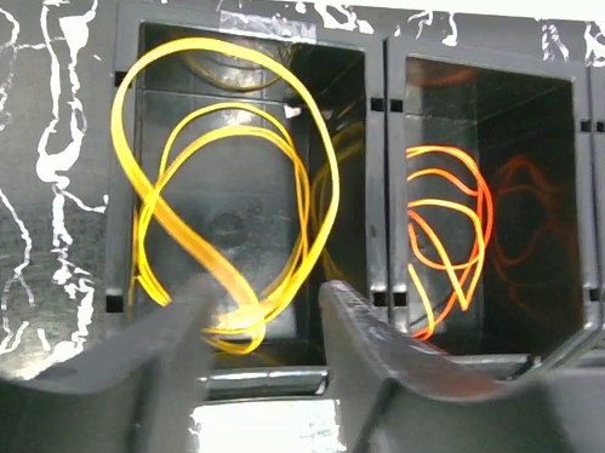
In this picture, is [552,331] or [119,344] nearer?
[119,344]

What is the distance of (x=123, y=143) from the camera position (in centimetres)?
18.2

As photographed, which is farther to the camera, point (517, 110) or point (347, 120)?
point (517, 110)

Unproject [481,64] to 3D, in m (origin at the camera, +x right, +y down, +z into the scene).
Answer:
(0.089, -0.081, 0.240)

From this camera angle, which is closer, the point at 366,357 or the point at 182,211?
the point at 366,357

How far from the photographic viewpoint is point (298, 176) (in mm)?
283

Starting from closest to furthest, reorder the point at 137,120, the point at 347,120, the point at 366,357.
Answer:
the point at 366,357 → the point at 137,120 → the point at 347,120

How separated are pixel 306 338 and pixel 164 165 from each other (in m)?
0.13

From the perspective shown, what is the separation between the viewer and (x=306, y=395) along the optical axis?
244 millimetres

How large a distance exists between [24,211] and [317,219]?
0.16m

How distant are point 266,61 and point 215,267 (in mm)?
115

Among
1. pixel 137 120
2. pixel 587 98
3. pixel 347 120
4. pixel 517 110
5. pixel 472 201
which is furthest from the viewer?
pixel 472 201

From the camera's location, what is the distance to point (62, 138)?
0.813ft

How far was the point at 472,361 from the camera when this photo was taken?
0.27m

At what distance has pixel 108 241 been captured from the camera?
17.9 centimetres

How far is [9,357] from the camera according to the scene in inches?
9.13

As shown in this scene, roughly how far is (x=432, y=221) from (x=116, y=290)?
8.14 inches

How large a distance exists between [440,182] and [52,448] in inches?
11.68

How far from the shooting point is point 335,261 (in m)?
0.25

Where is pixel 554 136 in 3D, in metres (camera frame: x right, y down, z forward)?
(0.139, -0.050, 0.269)

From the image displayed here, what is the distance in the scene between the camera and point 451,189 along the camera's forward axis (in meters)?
0.32

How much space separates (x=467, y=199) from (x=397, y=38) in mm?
135

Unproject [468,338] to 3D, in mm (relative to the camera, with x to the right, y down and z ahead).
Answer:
(106, 72, 308)
